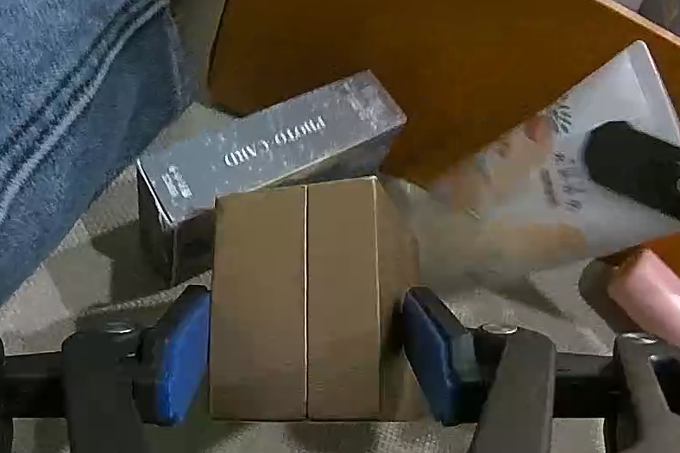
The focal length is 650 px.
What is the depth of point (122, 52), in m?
0.21
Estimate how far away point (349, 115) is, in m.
0.21
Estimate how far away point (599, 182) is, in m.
0.16
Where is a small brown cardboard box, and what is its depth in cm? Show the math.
Pixel: (316, 266)
Edge pixels: (309, 185), (317, 419)
Size in the image = √((317 − 309)² + (419 − 185)²) = 234 px
Physical size ≈ 5.1 cm
Distance from the camera = focal length × physical size ÷ size in the image = 650 × 5.1 ÷ 234 = 14.2 cm
